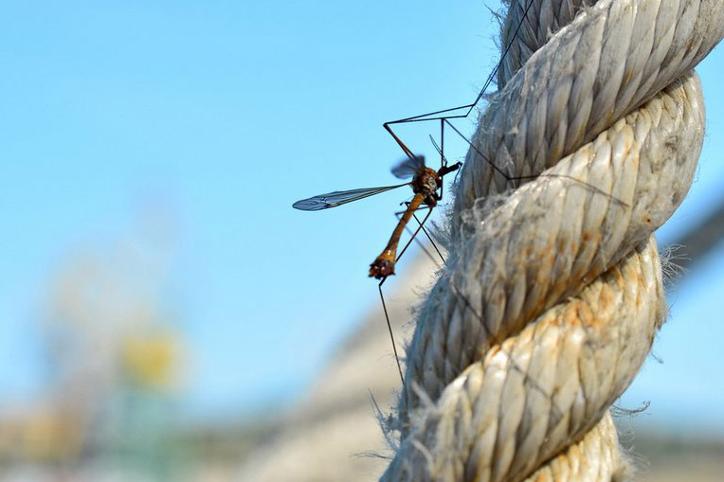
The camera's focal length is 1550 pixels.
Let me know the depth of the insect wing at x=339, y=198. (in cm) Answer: 21.3
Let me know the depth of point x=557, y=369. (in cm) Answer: 13.9
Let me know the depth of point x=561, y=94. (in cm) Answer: 14.1
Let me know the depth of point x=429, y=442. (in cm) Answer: 13.9
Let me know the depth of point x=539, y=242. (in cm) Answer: 14.0
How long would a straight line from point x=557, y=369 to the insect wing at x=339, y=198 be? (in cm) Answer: 8.0
